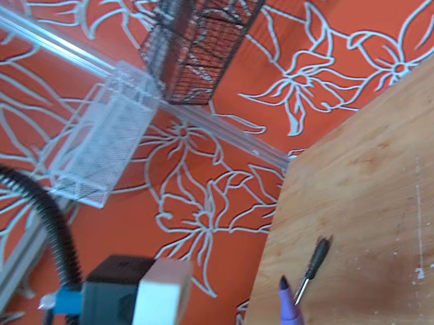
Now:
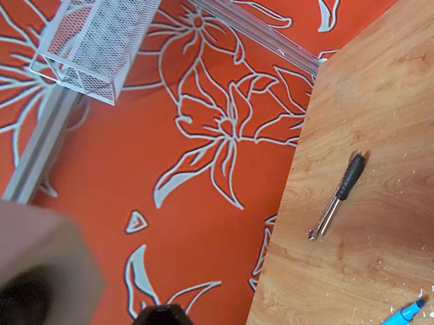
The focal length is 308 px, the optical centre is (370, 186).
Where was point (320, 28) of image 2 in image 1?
[290, 133]
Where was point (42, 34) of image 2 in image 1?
[44, 150]
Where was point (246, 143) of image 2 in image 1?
[221, 233]
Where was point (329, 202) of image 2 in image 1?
[299, 282]
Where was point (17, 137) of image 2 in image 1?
[4, 243]
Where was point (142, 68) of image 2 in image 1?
[131, 173]
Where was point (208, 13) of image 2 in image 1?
[193, 124]
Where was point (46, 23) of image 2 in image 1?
[49, 141]
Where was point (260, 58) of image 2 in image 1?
[236, 158]
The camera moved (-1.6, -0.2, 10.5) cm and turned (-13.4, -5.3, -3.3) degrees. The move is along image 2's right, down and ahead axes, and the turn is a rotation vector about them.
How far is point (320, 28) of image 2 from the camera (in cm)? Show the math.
Match in image 1: (290, 133)
Lens distortion: small, but non-square pixels can throw off triangulation
Estimated depth ≈ 72.6 cm
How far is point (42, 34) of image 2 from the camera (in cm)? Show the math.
Match in image 1: (44, 150)
Lens distortion: small, but non-square pixels can throw off triangulation
Estimated depth ≈ 55.3 cm
